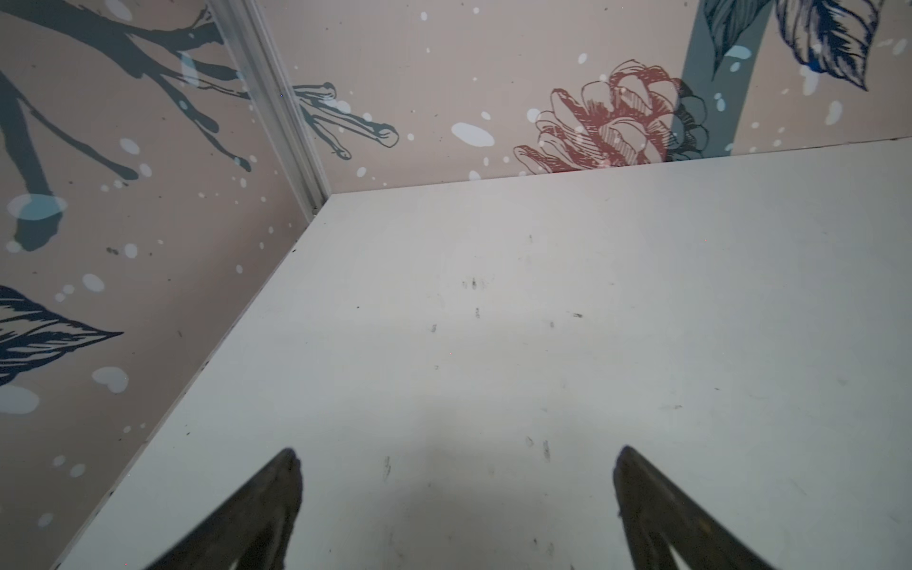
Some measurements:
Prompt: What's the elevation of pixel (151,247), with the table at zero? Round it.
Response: It's 7 cm up.

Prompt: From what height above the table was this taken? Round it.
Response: It's 21 cm up.

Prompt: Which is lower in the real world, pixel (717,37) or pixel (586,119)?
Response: Pixel (586,119) is lower.

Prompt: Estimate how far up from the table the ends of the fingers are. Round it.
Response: The drop is 11 cm.

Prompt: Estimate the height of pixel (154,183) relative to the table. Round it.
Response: It's 11 cm up.

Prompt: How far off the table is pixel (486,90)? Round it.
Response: Its height is 10 cm.

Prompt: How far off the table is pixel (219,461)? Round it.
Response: It's 0 cm up.

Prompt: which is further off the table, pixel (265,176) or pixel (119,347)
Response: It's pixel (265,176).

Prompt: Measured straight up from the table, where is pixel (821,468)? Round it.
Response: It's 0 cm up.

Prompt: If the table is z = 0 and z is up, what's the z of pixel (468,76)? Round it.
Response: It's 12 cm up.

